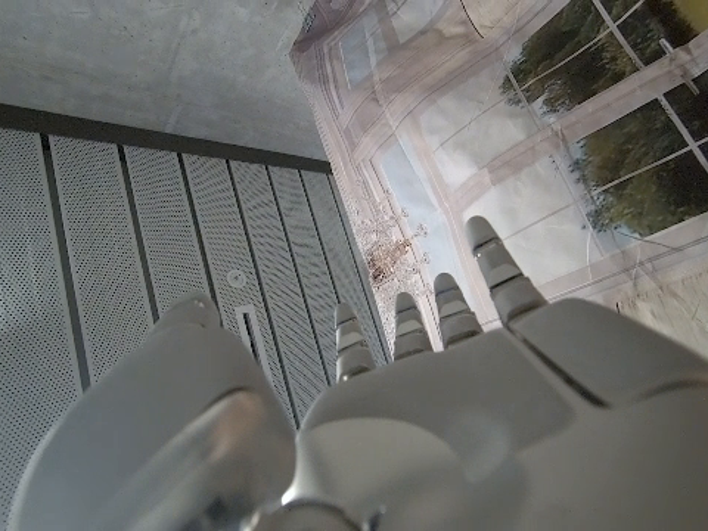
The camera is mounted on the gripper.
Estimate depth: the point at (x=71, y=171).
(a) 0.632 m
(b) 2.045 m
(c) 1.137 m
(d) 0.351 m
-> c
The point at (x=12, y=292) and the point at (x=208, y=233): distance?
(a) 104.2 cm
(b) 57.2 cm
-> b
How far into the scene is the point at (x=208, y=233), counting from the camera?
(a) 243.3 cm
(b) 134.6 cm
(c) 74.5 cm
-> b
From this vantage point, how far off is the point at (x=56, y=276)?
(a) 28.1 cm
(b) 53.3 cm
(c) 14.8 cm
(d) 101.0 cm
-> d
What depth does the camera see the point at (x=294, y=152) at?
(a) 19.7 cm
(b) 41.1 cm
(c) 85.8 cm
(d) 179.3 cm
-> d
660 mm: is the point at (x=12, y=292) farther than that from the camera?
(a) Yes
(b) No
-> a
